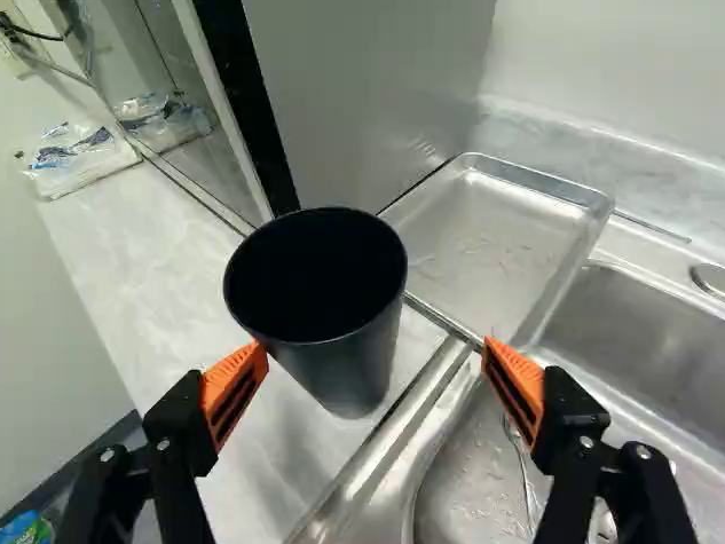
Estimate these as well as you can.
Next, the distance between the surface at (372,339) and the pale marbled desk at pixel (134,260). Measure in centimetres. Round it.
39 cm
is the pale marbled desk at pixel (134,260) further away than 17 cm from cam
yes
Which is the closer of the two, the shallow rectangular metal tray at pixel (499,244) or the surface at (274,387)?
the surface at (274,387)
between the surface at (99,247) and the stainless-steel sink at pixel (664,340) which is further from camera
the surface at (99,247)
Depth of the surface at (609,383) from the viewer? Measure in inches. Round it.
15 in
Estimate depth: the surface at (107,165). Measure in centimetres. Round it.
48 cm
